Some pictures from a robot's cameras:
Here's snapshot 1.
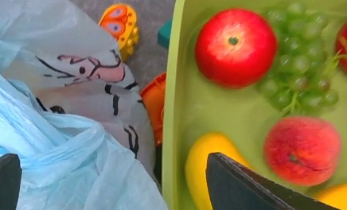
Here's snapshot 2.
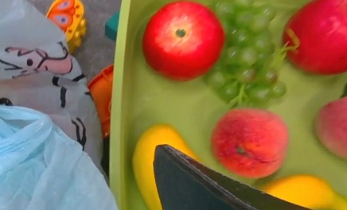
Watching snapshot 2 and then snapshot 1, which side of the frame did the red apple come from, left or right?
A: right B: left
B
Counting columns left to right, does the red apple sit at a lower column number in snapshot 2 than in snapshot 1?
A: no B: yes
B
